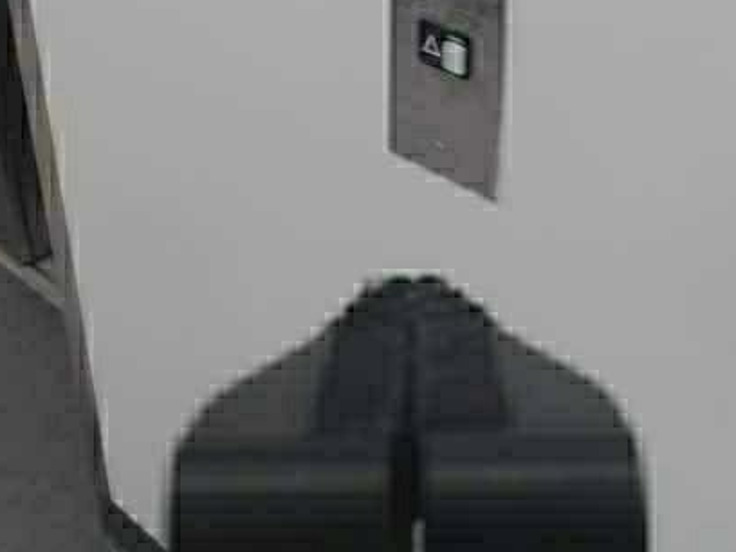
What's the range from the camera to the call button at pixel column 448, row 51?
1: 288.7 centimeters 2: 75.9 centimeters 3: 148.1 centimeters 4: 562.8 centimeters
2
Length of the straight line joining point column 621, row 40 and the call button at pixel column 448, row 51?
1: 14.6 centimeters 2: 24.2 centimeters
1
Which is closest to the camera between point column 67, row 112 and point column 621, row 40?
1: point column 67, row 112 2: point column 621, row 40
2
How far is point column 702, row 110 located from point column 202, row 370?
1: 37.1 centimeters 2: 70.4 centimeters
2
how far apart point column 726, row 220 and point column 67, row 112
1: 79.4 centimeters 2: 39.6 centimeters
1
